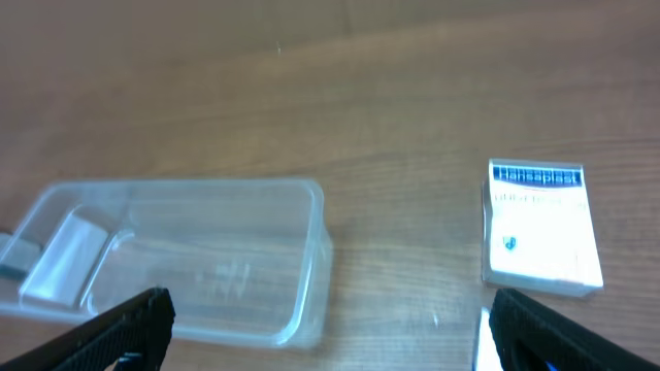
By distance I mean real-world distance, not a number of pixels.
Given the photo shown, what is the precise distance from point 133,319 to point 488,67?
1.598 ft

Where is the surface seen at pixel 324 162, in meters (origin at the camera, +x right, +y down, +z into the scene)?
(-0.003, -0.027, 0.421)

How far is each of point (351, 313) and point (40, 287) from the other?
1.060 ft

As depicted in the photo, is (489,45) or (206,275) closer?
(206,275)

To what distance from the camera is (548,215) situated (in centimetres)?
28.2

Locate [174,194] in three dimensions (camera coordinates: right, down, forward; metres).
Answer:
(-0.154, 0.010, 0.337)

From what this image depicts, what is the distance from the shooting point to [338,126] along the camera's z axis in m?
0.449

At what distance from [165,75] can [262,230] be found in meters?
0.420

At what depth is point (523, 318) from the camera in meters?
0.078

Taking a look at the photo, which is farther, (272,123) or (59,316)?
(272,123)

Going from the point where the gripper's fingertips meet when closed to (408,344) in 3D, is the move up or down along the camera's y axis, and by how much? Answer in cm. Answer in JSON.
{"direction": "down", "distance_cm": 10.5}

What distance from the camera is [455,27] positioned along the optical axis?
1.651 feet

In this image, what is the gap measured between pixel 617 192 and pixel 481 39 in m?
0.273

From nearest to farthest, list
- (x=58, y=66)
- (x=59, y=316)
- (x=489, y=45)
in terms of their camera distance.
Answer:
(x=59, y=316)
(x=489, y=45)
(x=58, y=66)

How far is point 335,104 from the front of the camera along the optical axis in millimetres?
473

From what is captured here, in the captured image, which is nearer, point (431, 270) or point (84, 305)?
point (431, 270)

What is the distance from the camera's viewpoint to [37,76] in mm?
727

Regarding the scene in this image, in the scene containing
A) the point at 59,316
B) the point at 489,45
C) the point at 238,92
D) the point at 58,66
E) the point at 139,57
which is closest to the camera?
the point at 59,316

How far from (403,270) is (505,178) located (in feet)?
0.422

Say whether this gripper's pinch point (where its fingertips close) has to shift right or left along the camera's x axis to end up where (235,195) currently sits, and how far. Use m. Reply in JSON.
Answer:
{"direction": "left", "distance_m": 0.087}

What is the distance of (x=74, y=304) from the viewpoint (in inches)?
15.02

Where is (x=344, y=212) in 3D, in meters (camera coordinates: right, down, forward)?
(0.020, 0.032, 0.376)

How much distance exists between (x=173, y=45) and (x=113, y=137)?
204 mm

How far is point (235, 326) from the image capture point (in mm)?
334

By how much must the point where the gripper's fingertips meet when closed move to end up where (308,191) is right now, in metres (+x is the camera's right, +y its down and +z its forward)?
(-0.015, -0.029, 0.187)

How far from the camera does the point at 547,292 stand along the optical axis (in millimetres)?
284

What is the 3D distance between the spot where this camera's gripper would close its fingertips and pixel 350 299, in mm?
241
